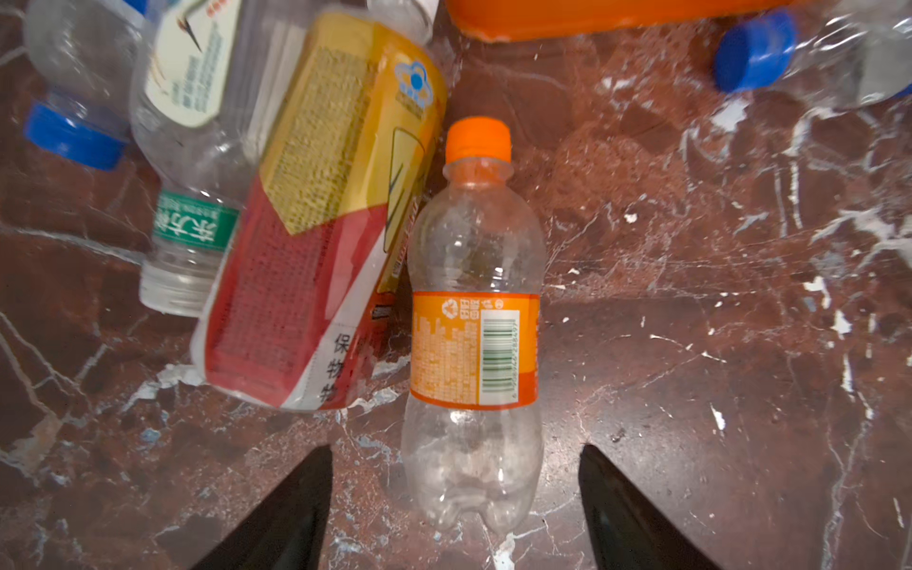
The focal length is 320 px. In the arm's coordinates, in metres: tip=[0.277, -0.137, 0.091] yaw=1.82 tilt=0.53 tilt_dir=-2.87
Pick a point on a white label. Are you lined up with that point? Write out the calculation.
White label: pixel (194, 40)
Where the gripper would land: (452, 434)
Offset right in the picture ~ -0.098 m
Offset up in the picture ~ 0.142 m
Picture right, in the arm's axes = (cos(yaw), sin(yaw)) = (cos(1.82), sin(1.82)) = (-0.247, 0.969)
Picture up, in the arm's axes = (-sin(yaw), cos(yaw)) = (-0.969, -0.247)
Move = offset right * picture right + offset up * picture up = -0.098 * (-0.247, 0.969) + 0.142 * (-0.969, -0.247) = (-0.113, -0.130) m
Target = tip + move = (0.277, -0.137) + (-0.113, -0.130) = (0.164, -0.267) m
Length of the move = sqrt((-0.113)**2 + (-0.130)**2) = 0.172 m
Lined up (within 0.02 m)? 0.172 >= 0.02, so no
